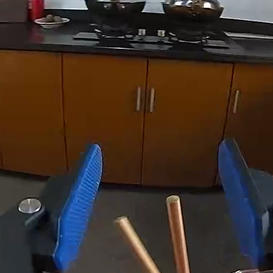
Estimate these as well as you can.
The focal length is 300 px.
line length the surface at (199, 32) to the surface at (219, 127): 0.49 m.
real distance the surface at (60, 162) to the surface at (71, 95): 0.37 m.
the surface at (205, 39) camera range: 1.42 m.
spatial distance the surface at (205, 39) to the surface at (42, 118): 0.89 m.
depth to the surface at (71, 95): 1.30 m.
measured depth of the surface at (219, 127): 1.35 m.
